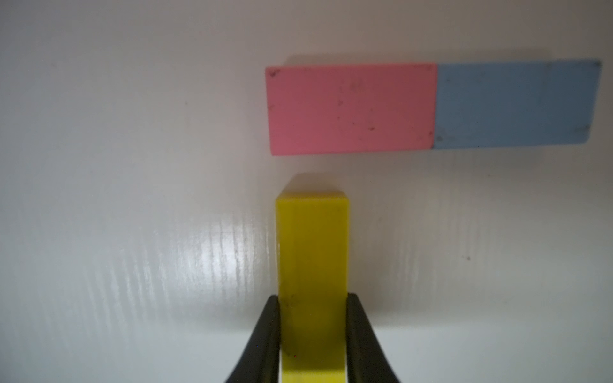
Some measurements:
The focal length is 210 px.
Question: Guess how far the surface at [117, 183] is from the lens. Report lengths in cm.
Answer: 9.0

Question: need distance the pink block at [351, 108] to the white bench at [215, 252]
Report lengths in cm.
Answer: 8.2

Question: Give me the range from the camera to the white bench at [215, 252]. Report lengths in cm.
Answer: 9.8

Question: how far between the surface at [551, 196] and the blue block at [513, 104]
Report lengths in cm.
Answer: 5.4

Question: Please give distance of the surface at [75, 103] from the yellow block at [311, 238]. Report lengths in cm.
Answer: 10.6

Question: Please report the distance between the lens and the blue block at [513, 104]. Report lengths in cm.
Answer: 8.1

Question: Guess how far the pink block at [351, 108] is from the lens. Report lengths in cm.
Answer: 7.9

